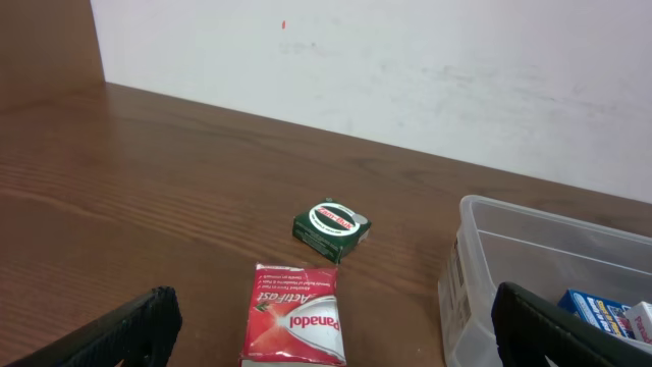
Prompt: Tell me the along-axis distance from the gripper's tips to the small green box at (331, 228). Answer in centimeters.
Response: Approximately 21.7 cm.

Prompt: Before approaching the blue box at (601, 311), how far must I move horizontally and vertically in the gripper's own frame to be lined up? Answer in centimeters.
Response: To line the gripper up with the blue box at (601, 311) in its own frame, it should move 24.6 cm right and 16.1 cm down.

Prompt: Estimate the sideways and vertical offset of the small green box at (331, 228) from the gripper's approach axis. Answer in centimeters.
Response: It's 0.3 cm right and 12.0 cm down in the gripper's frame.

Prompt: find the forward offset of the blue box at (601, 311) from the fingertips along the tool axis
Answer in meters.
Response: Around 0.145 m to go.

